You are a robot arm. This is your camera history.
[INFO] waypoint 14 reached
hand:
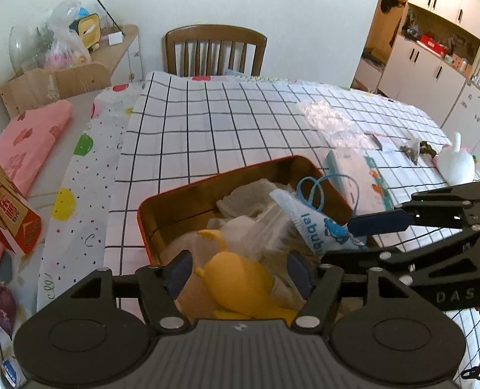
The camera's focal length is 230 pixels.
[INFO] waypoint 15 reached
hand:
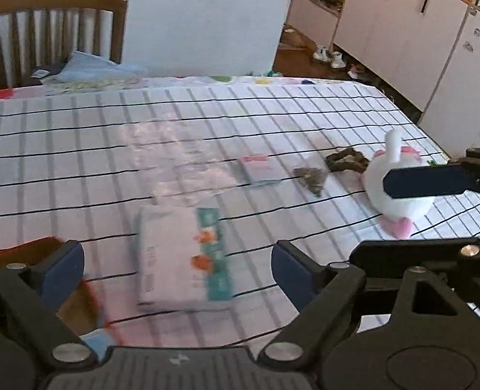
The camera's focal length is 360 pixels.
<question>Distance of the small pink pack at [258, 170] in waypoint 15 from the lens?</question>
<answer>Maybe 477 millimetres.</answer>
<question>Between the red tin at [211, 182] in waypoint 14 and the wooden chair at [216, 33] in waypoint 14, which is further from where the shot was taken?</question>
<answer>The wooden chair is farther.</answer>
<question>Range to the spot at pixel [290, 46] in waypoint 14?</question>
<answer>The depth is 1046 millimetres.</answer>
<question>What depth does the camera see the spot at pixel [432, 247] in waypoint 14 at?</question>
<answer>87 millimetres, roughly.</answer>
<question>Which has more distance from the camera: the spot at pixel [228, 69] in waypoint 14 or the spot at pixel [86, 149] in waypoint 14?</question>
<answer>Farther: the spot at pixel [228, 69] in waypoint 14</answer>
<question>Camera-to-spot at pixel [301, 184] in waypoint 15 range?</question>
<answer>492 millimetres or so.</answer>
